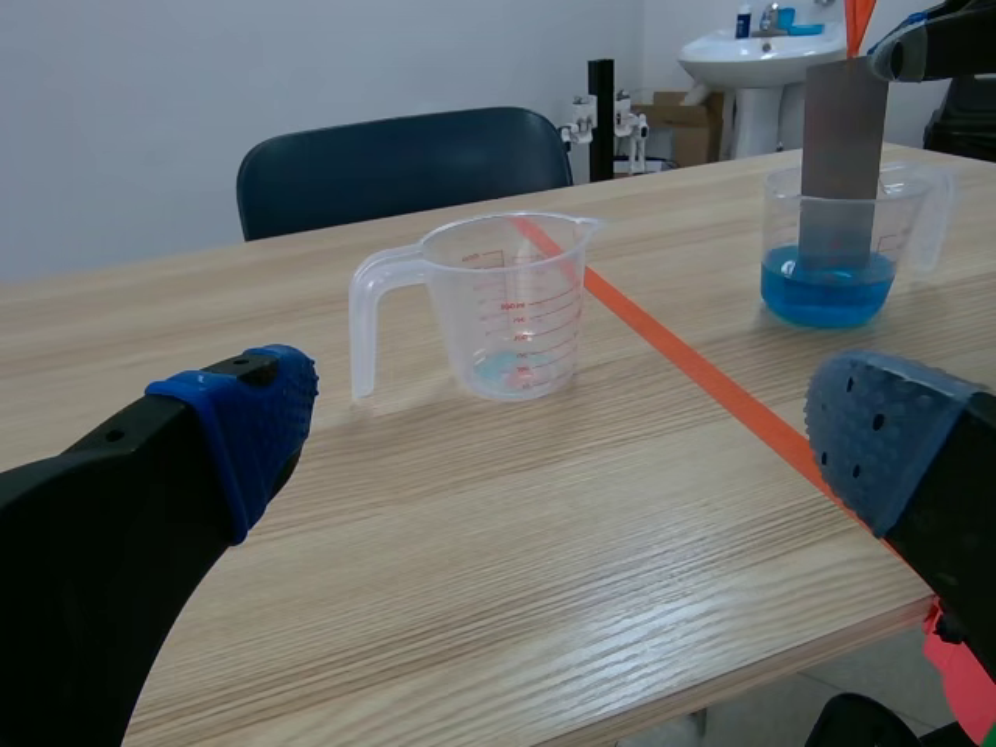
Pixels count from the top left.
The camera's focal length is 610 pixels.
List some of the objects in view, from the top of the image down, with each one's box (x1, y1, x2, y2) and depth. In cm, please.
- white sink: [679, 23, 845, 89], 229.8 cm
- cardboard box: [632, 92, 724, 167], 252.0 cm
- dark blue chair: [237, 107, 573, 240], 79.9 cm
- clear plastic measuring cup: [761, 162, 954, 328], 37.1 cm
- clear plastic measuring cup: [349, 212, 601, 400], 29.4 cm

